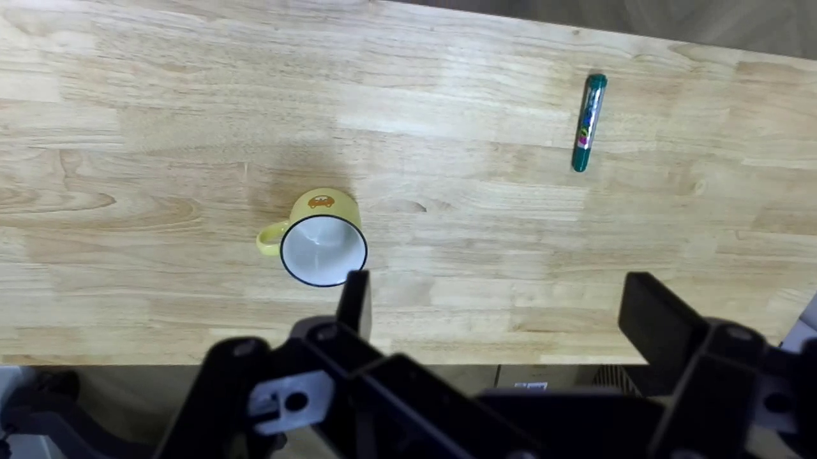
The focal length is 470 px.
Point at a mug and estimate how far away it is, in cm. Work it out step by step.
Location: (319, 244)
Endpoints: (287, 270), (358, 208)
Apparent span = √((358 − 287)² + (270 − 208)²) = 94 px
Actual span ≈ 10.7 cm
Depth = focal length × actual span / apparent span = 470 × 10.7 / 94 = 53.5 cm
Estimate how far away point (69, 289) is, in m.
0.601
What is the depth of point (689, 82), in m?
0.570
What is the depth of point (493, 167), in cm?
59.5
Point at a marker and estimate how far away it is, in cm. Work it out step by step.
Location: (597, 80)
Endpoints: (575, 170), (598, 74)
Apparent span = √((598 − 575)² + (170 − 74)²) = 99 px
Actual span ≈ 11.9 cm
Depth = focal length × actual span / apparent span = 470 × 11.9 / 99 = 56.5 cm
